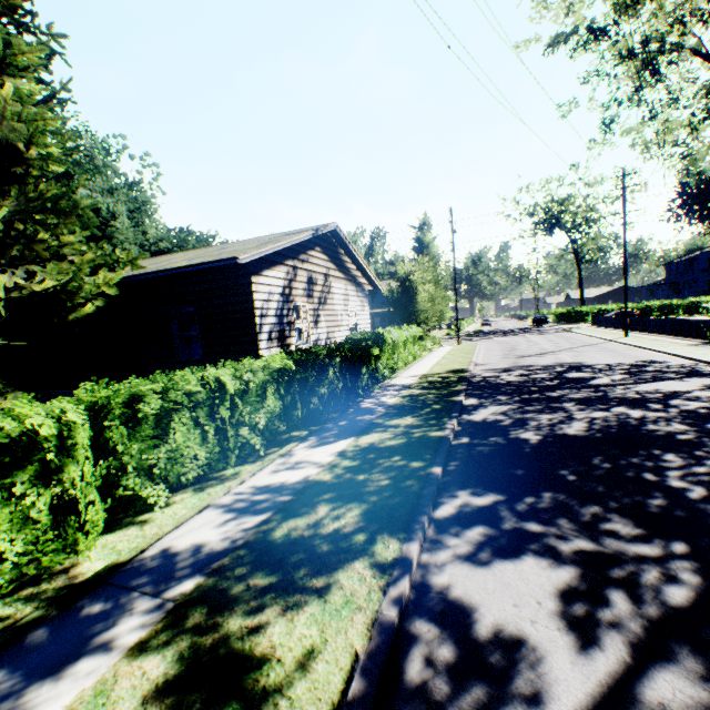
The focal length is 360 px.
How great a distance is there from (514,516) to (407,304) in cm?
1878

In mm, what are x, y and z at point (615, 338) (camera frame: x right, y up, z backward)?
(18538, 1146, -25297)

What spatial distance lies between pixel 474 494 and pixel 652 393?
8.27 metres

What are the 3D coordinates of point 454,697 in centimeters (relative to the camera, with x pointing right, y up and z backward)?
(70, -243, -252)

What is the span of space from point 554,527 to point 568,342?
2641 cm

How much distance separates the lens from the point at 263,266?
10.4 m

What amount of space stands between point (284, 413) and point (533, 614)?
6356 millimetres

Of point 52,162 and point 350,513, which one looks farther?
point 52,162

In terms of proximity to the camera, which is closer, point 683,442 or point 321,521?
point 321,521

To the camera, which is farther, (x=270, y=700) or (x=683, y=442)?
(x=683, y=442)

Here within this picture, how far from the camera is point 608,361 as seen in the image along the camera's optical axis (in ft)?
54.0

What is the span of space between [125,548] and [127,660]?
82.9 inches

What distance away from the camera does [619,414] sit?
8500mm

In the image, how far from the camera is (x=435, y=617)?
321cm

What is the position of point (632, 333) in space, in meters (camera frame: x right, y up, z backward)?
(22.36, 1.74, -28.56)

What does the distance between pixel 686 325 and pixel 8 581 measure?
101 feet

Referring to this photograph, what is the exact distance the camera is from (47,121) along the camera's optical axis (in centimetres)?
933

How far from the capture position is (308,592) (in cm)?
347

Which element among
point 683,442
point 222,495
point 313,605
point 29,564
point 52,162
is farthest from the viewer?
point 52,162

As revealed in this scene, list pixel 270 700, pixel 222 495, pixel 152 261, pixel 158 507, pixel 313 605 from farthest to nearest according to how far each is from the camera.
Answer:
1. pixel 152 261
2. pixel 222 495
3. pixel 158 507
4. pixel 313 605
5. pixel 270 700

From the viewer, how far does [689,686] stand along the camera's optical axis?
246cm

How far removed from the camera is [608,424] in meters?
7.87

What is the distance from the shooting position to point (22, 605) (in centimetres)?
378
